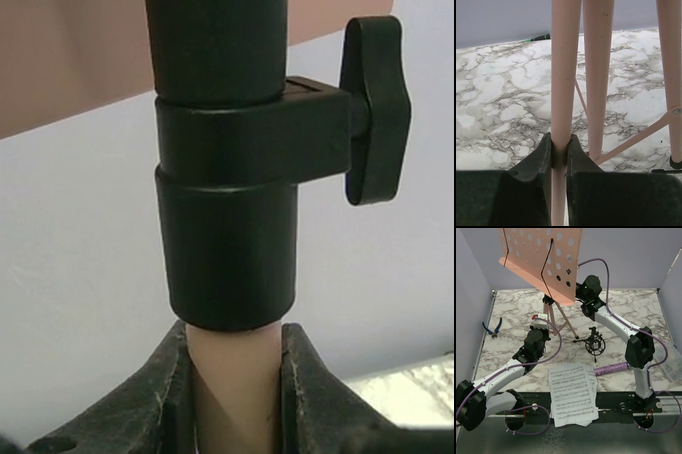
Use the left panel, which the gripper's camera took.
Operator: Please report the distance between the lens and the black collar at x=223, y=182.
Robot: 9.3 cm.
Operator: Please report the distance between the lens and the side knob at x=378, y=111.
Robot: 10.9 cm.
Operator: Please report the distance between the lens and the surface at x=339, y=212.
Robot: 63.0 cm.
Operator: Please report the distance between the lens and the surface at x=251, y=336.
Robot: 10.6 cm.
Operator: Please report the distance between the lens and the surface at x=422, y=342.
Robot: 73.0 cm.
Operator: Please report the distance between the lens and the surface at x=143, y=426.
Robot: 8.1 cm.
